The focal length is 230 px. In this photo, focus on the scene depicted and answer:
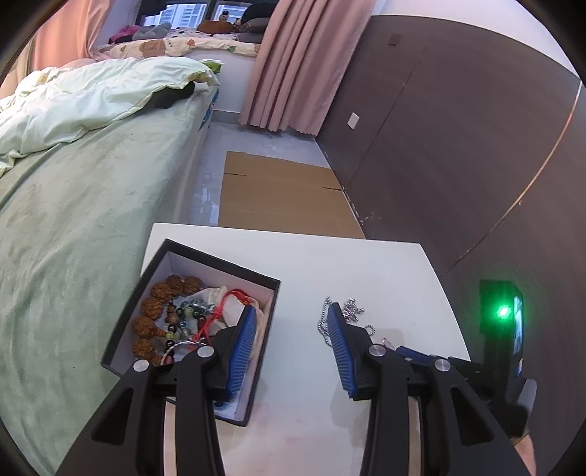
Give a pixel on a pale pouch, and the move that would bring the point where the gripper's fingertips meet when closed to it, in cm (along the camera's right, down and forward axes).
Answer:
(226, 311), offset (-5.4, 1.5, 4.6)

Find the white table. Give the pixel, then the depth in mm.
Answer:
[329, 263], 294 mm

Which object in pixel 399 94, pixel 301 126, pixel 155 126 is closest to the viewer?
pixel 155 126

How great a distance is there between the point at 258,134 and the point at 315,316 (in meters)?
1.55

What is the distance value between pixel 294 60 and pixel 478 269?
1469 millimetres

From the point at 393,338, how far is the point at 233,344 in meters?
0.24

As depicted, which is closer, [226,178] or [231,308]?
[231,308]

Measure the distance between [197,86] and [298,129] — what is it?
1055mm

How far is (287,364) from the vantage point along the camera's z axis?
0.648 feet

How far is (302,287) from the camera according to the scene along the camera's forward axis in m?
0.26

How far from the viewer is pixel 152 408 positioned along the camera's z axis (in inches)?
1.94

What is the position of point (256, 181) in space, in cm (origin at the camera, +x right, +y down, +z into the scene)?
(-18.5, -35.5, 110.6)

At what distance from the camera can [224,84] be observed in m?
1.21

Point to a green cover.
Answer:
(73,201)

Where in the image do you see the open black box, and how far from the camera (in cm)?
(263, 330), 16.0 cm

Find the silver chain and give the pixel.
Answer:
[322,324]

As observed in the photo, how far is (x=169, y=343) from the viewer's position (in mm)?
143

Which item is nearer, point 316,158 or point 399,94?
point 399,94

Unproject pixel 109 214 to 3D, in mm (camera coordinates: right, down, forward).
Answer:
(-244, -48, 223)

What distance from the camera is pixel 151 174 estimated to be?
303mm

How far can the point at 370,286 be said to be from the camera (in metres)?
0.29

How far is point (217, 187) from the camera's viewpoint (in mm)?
993
